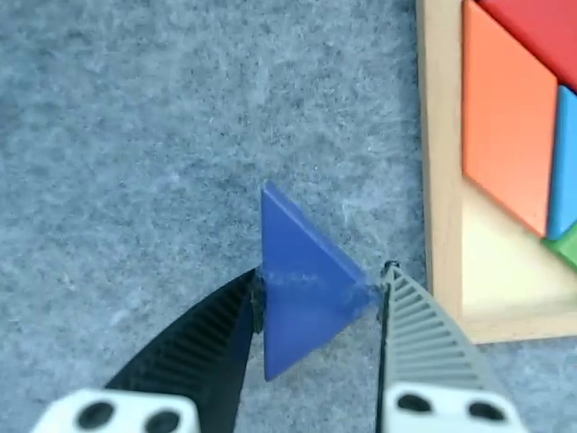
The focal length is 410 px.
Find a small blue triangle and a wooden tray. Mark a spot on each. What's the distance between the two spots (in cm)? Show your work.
Small blue triangle: pixel (563, 173), depth ~ 11.9 cm
Wooden tray: pixel (501, 284), depth ~ 13.9 cm
Difference across the image ~ 3.7 cm
Depth difference = 13.9 - 11.9 = 2.0 cm
Distance = sqrt(difference across the image**2 + depth difference**2) = sqrt(3.7**2 + 2.0**2) = 4.2 cm
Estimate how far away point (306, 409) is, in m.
0.16
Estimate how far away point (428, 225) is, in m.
0.13
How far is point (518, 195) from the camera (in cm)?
12.2
